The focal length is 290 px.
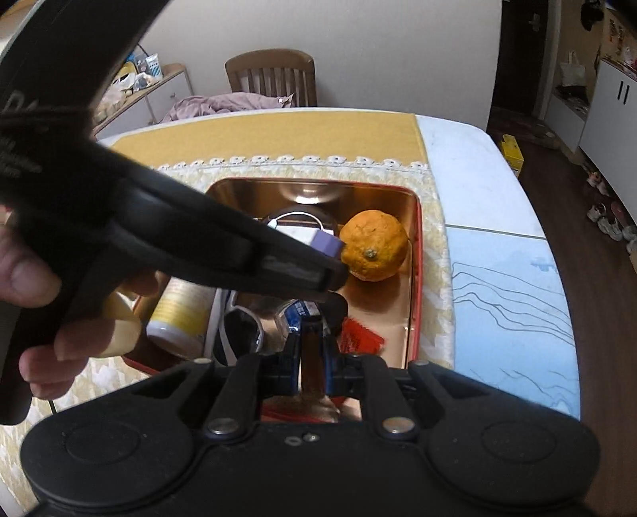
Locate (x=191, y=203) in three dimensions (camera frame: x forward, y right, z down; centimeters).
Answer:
(5.9, -2.6, -1.5)

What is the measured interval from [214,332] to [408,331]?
0.139 metres

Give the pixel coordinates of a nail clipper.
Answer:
[312, 358]

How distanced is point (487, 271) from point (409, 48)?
3.370ft

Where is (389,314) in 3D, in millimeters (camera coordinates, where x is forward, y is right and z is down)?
(221, 60, 33)

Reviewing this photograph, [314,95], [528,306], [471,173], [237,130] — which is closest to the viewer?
[528,306]

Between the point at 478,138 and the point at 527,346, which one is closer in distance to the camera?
the point at 527,346

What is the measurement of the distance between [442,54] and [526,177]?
1.125 metres

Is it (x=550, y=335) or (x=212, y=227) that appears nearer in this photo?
(x=212, y=227)

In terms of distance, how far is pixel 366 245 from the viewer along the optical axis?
0.665 feet

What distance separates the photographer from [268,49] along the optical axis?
866 millimetres

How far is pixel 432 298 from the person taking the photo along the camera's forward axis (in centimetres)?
22.9

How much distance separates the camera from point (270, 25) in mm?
830

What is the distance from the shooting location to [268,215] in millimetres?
265

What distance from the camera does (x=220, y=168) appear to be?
0.387 meters

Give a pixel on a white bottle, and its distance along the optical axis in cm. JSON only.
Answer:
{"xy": [180, 314], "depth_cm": 18.5}

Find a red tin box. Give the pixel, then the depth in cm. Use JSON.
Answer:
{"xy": [416, 278], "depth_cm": 17.8}

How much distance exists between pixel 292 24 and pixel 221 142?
0.815 metres

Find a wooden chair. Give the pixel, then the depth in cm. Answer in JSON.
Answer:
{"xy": [272, 76], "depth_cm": 97.6}

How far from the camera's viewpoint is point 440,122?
0.422m

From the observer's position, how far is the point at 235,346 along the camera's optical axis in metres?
0.196
